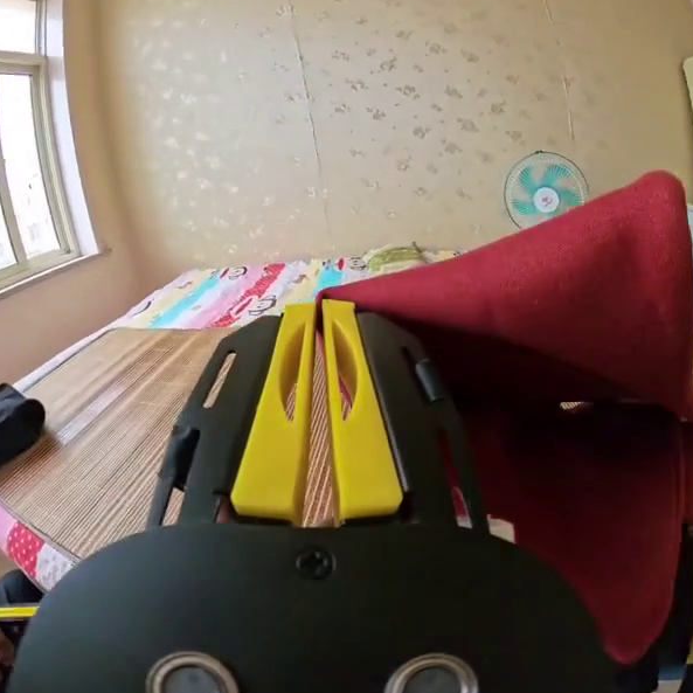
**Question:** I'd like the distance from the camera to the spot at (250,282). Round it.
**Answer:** The camera is 172 centimeters from the spot at (250,282).

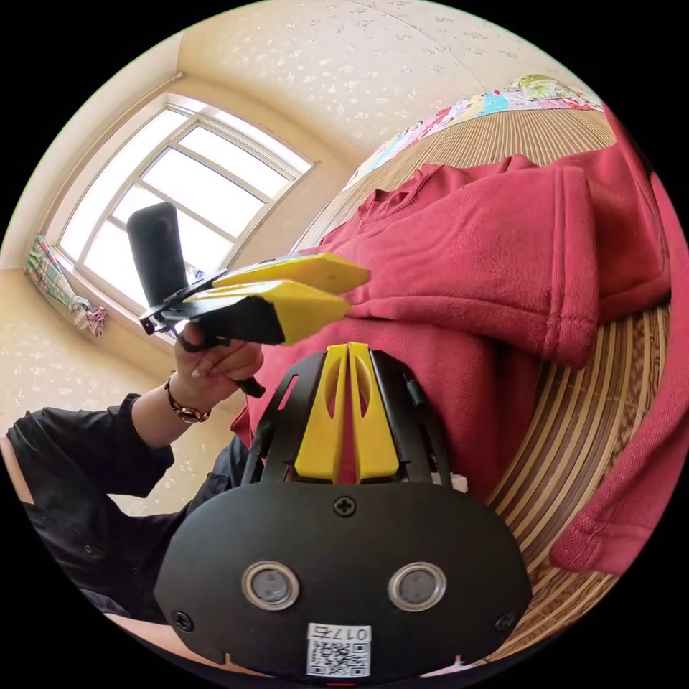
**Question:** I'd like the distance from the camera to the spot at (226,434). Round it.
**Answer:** The camera is 137 centimeters from the spot at (226,434).

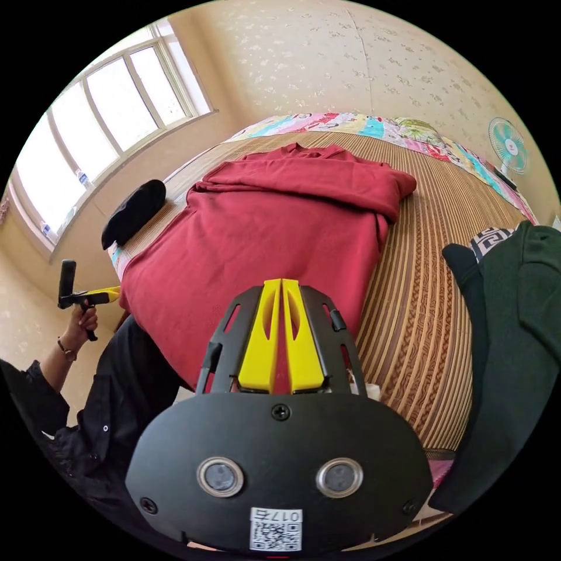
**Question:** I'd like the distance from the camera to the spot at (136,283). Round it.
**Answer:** The camera is 29 centimeters from the spot at (136,283).

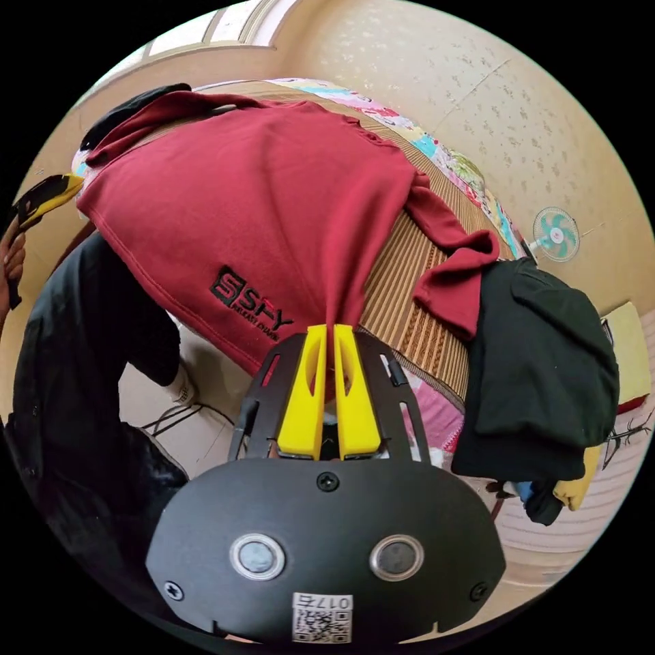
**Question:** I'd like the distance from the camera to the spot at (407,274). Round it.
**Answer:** The camera is 27 centimeters from the spot at (407,274).

